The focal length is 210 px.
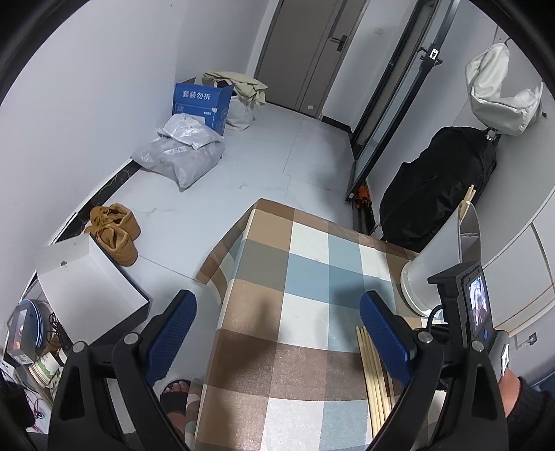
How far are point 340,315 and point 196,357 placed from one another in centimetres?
47.5

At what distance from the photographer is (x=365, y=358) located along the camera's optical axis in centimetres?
22.4

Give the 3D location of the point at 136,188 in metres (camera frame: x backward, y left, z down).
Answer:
(-0.819, 0.650, -0.225)

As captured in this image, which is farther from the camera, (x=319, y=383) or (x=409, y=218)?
(x=409, y=218)

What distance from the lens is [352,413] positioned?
0.565ft

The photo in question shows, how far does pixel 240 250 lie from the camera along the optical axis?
0.280 metres

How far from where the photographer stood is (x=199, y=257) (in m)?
0.722

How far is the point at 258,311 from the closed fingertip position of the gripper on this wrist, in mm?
114

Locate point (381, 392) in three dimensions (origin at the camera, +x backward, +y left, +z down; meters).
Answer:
(-0.193, -0.133, 0.197)

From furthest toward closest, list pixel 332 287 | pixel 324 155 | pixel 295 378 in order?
pixel 324 155
pixel 332 287
pixel 295 378

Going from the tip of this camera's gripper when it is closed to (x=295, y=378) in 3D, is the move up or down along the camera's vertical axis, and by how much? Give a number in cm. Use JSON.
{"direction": "down", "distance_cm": 11.6}

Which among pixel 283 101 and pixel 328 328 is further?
pixel 283 101

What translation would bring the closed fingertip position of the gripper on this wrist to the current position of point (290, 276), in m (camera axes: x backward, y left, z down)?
(-0.144, -0.018, 0.017)

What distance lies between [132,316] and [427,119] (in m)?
1.371

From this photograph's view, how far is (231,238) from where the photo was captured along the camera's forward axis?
403mm

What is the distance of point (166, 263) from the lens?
66.4 cm

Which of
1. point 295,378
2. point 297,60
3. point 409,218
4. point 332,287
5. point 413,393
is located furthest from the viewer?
point 297,60

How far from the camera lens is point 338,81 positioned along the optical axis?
1.799 meters

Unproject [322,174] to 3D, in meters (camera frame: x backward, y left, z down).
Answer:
(-1.336, -0.298, -0.407)

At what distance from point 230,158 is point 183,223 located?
550 millimetres

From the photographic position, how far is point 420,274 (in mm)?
279

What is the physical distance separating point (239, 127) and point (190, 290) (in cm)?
124.1

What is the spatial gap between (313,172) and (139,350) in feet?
4.481

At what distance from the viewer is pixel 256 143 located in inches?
53.32

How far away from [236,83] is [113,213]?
1.102 metres

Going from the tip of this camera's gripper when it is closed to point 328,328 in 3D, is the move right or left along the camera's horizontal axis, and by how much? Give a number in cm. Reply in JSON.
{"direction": "right", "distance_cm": 6.3}
